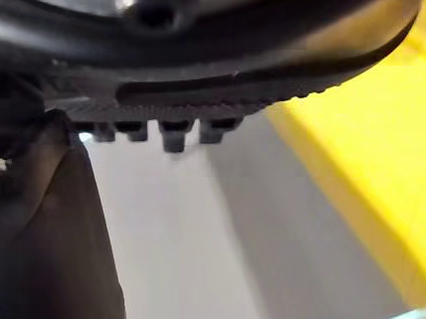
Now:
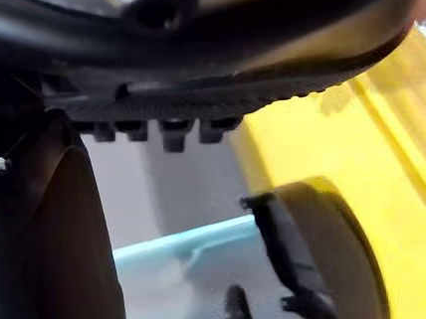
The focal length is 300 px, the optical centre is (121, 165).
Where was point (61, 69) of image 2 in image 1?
on the gripper
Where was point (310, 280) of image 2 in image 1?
out of view
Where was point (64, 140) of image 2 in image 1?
on the gripper
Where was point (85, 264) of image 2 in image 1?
on the gripper
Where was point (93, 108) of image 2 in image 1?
on the gripper
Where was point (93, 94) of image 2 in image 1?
on the gripper
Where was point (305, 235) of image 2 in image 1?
out of view
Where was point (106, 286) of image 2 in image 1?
on the gripper
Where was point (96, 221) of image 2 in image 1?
on the gripper
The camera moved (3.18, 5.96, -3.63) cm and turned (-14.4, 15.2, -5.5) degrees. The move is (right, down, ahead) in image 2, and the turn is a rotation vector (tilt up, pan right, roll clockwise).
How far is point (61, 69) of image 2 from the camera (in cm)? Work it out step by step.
Same point in image 1: it moves with the camera, so can't triangulate
Depth ≈ 6.2 cm
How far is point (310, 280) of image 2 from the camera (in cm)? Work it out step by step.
Same point in image 1: out of view, so can't triangulate
Depth ≈ 19.6 cm
